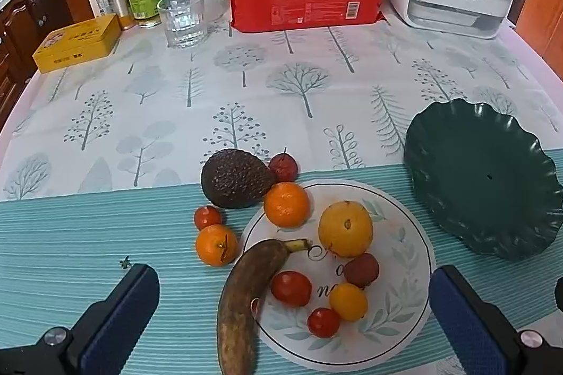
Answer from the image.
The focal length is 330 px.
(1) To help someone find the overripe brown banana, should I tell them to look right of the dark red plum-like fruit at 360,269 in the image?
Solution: no
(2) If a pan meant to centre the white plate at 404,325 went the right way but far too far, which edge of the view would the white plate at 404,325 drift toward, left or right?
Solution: left
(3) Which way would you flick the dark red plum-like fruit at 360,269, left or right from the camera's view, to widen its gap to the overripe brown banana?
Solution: right
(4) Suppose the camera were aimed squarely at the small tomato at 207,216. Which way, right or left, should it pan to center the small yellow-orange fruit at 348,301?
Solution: right
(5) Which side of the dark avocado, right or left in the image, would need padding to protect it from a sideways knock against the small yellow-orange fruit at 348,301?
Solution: right
